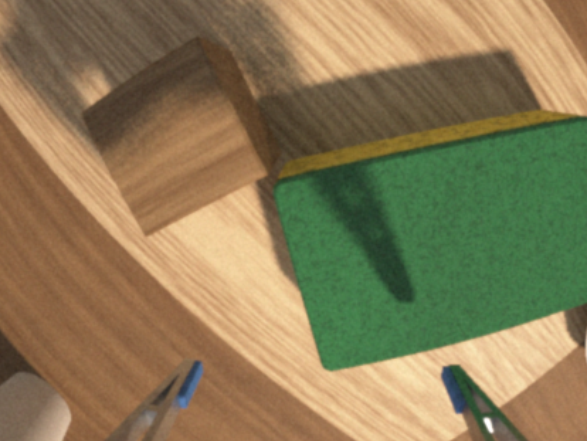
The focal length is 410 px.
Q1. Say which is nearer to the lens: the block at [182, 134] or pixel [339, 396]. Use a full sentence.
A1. The nearer to the camera, of the block at [182, 134] and pixel [339, 396], is the block at [182, 134].

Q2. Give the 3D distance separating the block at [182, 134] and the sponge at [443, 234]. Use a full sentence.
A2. The Euclidean distance from the block at [182, 134] to the sponge at [443, 234] measures 3.3 in.

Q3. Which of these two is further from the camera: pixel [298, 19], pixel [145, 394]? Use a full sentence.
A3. Of the pair pixel [298, 19] and pixel [145, 394], the one farther out is pixel [145, 394].

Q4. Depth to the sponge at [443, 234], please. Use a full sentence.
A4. The sponge at [443, 234] sits 4.7 in from the camera.

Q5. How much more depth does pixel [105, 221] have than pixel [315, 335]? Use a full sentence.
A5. In this image, pixel [105, 221] is behind pixel [315, 335] by roughly 1.3 in.

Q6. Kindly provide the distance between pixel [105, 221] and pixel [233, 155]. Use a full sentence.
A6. In the real scene, pixel [105, 221] and pixel [233, 155] are separated by 3.5 in, point to point.

